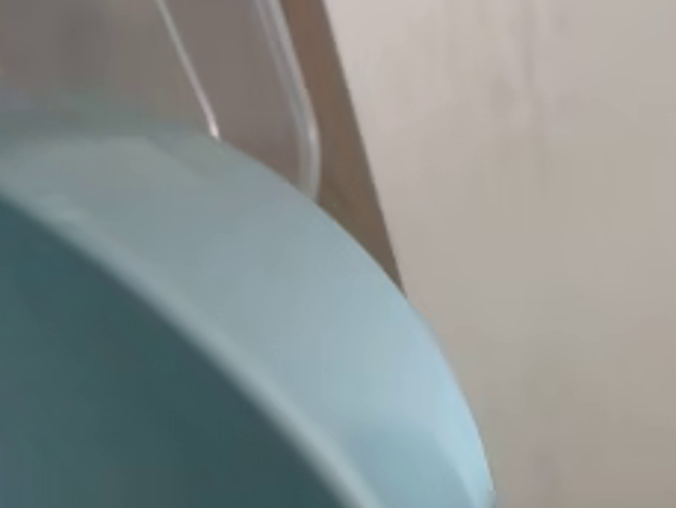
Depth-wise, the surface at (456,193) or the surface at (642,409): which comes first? In the comparison between the surface at (456,193) and the surface at (642,409), the closer to the camera is the surface at (456,193).
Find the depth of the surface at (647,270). The surface at (647,270) lies at roughly 32.7 in from the camera.
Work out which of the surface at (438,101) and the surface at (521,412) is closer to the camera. Of the surface at (438,101) and the surface at (521,412), the camera is closer to the surface at (438,101).
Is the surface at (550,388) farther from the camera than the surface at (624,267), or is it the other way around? Between the surface at (624,267) and the surface at (550,388), the one that lies farther from the camera is the surface at (550,388).
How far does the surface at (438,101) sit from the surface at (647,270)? Going straight from the surface at (647,270) to the surface at (438,101) covers 10.4 in.
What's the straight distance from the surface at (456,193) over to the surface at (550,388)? The Euclidean distance from the surface at (456,193) to the surface at (550,388) measures 12.2 in.
